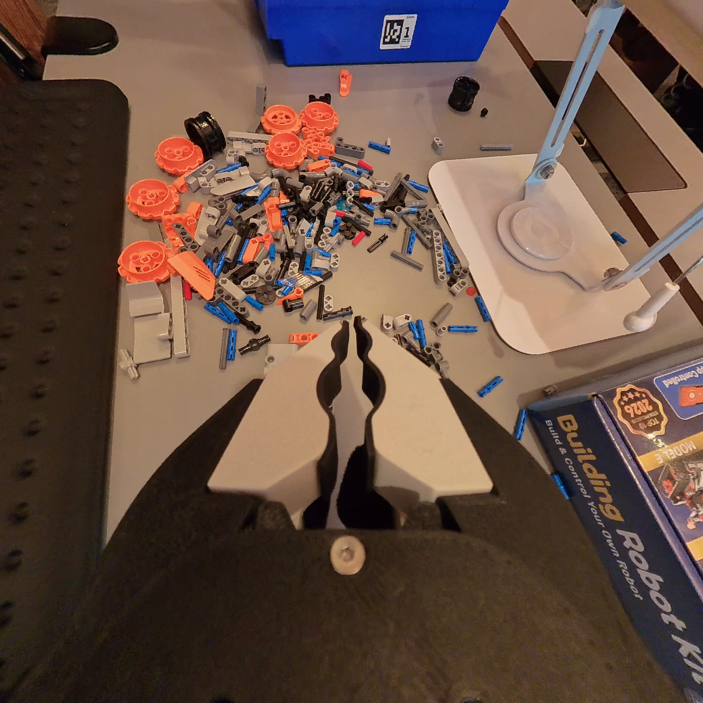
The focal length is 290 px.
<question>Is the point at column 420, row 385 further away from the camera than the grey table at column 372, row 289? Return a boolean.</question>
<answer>False</answer>
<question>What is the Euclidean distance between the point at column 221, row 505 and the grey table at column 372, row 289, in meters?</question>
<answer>0.214m</answer>
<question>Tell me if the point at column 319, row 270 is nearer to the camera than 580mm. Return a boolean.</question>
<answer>True</answer>
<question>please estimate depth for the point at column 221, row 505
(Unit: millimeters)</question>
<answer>60mm</answer>
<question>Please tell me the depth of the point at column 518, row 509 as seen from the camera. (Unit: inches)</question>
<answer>2.4in</answer>
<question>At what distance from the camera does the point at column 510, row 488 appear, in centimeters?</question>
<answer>6.4cm</answer>
